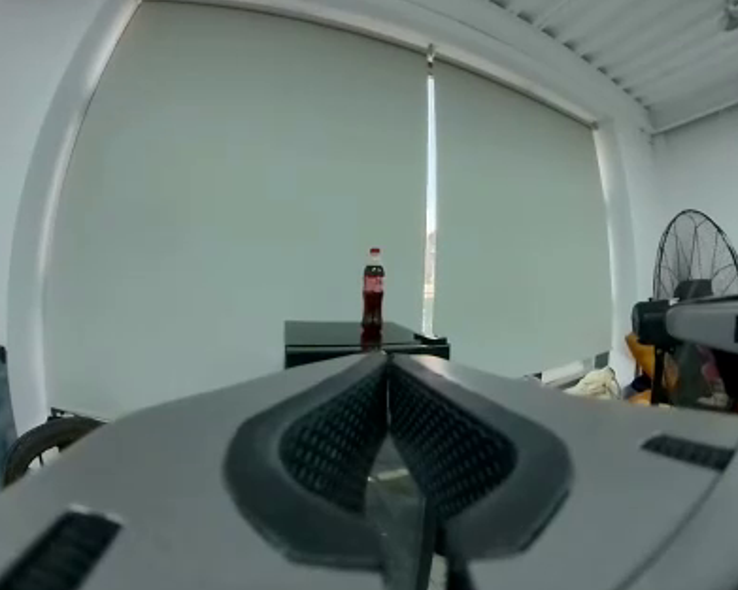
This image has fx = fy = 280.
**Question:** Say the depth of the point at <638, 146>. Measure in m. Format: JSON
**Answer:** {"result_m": 1.77}

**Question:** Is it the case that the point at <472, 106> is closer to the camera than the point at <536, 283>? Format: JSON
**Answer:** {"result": true}

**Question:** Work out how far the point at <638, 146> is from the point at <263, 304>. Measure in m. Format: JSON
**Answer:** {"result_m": 3.31}

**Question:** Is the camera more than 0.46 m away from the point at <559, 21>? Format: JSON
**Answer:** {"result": true}

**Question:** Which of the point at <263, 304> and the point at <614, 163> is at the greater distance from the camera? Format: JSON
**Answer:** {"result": "point at <614, 163>"}

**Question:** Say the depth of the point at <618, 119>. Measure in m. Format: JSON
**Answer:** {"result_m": 1.64}

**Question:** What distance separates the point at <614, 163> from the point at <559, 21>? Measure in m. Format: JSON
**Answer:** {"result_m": 1.24}

